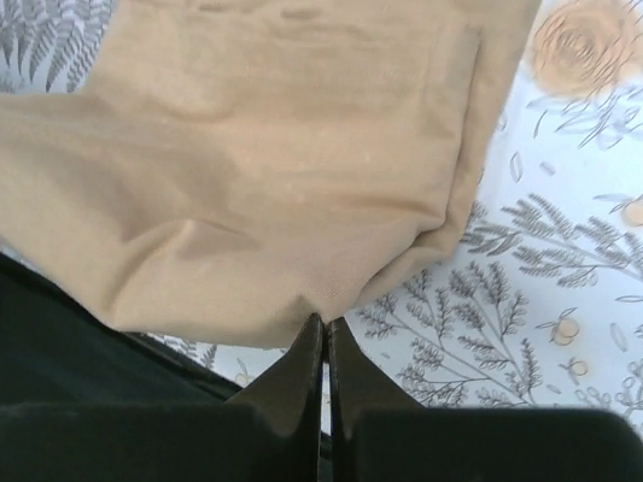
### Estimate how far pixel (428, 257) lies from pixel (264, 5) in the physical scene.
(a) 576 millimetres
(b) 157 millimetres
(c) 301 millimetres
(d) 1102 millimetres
b

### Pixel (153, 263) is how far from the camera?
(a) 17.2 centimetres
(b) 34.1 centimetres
a

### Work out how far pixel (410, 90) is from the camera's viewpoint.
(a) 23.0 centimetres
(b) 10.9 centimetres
a

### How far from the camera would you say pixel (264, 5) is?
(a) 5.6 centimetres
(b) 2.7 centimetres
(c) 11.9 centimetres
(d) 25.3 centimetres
d

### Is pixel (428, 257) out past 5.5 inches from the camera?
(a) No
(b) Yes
b

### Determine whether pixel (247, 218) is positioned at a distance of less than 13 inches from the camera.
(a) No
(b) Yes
b

